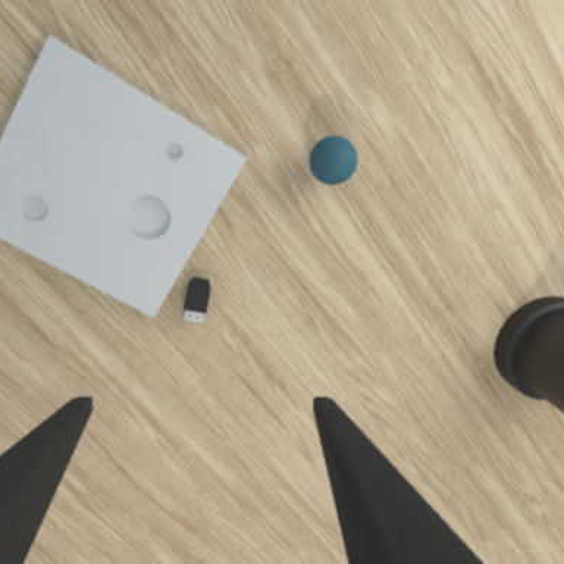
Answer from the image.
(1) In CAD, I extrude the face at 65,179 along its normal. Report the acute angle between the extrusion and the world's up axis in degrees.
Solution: 0°.
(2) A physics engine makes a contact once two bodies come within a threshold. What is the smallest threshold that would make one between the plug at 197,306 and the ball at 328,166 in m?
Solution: 0.11 metres.
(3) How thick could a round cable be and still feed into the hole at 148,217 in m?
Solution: 0.03 metres.
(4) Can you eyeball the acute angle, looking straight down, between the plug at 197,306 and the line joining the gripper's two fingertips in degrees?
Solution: 78°.
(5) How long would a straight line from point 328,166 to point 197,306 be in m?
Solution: 0.14 metres.
